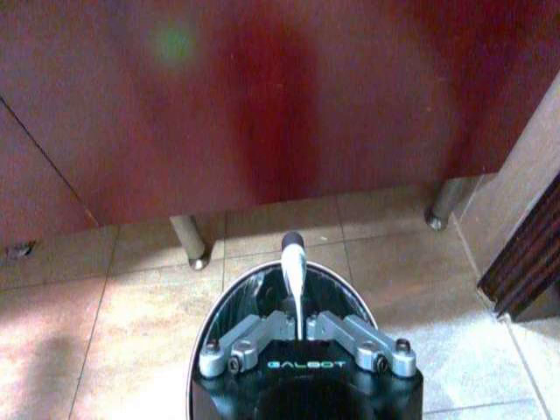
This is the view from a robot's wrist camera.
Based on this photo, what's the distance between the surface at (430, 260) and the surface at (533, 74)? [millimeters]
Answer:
384 millimeters
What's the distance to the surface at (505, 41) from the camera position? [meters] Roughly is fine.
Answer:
0.38 meters
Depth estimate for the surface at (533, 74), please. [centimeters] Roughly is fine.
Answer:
42 centimeters
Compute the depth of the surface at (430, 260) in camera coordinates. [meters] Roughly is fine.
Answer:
0.72 meters
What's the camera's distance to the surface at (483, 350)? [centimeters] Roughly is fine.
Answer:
61 centimeters
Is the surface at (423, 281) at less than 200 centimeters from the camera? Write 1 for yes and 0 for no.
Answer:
1
